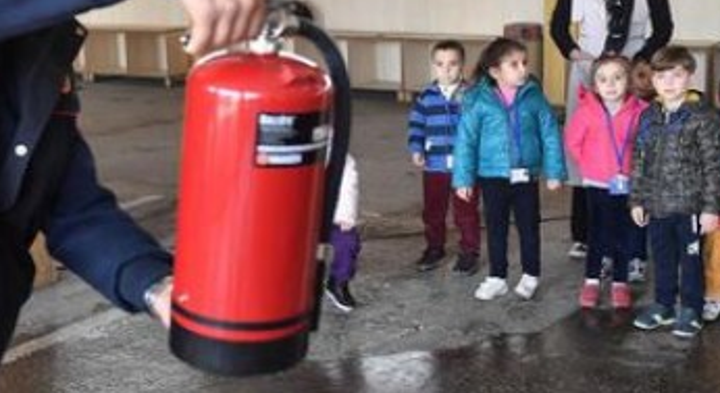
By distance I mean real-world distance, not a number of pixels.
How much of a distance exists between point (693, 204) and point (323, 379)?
1.67 meters

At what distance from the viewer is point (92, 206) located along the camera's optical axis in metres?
2.15

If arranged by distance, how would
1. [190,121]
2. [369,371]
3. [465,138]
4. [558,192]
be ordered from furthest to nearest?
[558,192]
[465,138]
[369,371]
[190,121]

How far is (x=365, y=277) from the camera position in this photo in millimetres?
5917

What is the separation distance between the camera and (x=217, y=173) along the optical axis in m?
1.74

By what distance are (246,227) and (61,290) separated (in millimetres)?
4307

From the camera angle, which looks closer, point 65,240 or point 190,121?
point 190,121

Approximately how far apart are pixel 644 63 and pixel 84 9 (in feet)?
14.4

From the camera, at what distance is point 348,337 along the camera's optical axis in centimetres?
499

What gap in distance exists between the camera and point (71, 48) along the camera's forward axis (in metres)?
1.93

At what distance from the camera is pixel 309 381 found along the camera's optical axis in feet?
14.7

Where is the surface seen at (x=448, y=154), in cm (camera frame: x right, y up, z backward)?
(45, 21, -592)

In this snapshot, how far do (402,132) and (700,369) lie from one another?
20.6 ft

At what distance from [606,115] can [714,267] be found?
2.73 feet

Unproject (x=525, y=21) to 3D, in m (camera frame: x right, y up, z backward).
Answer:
(1.69, 1.79, -11.74)

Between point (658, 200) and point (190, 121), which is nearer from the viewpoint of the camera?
point (190, 121)

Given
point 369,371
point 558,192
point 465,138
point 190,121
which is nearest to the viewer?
point 190,121

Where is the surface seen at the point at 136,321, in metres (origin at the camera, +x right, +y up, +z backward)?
(-1.01, -0.56, -5.28)

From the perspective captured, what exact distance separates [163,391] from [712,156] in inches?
93.4

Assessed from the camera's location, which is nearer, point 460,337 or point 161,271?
point 161,271

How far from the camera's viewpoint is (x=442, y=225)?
6.04 m

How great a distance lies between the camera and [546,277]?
582 cm

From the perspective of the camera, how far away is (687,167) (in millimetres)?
4712
